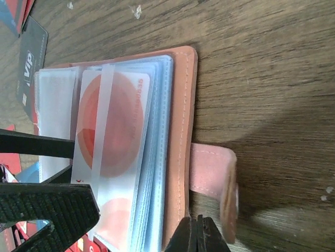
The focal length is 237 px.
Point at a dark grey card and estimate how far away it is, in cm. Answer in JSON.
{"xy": [30, 61], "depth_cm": 21.5}
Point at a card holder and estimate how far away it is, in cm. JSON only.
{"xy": [182, 122], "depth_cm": 10.0}
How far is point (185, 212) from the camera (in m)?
0.10
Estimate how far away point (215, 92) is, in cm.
9.7
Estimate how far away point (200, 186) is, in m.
0.10
